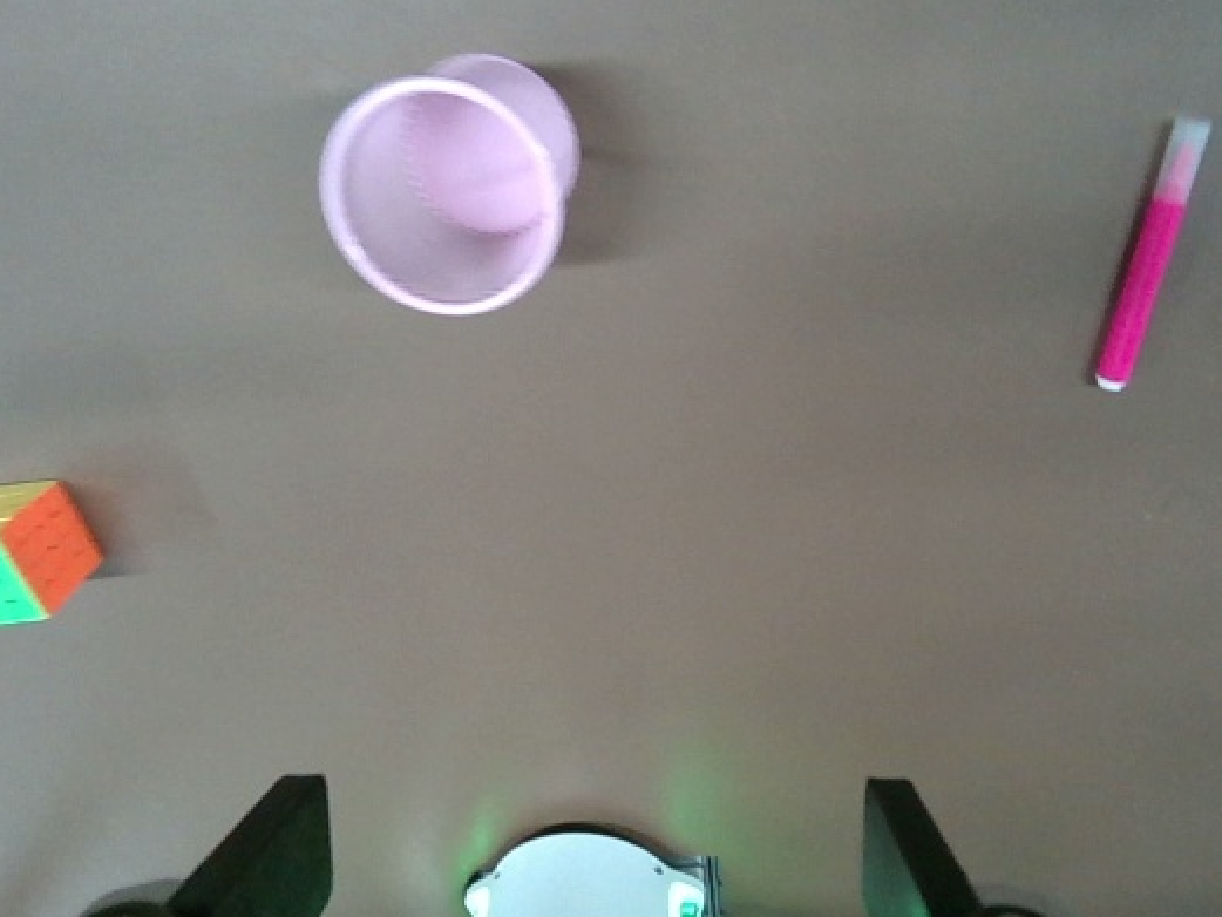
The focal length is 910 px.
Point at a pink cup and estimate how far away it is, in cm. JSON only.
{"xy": [451, 162], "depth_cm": 42.4}
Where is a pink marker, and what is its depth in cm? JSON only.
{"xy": [1187, 141], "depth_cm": 41.5}
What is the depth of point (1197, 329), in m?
0.468
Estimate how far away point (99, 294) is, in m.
0.475
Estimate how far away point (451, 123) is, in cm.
40.9
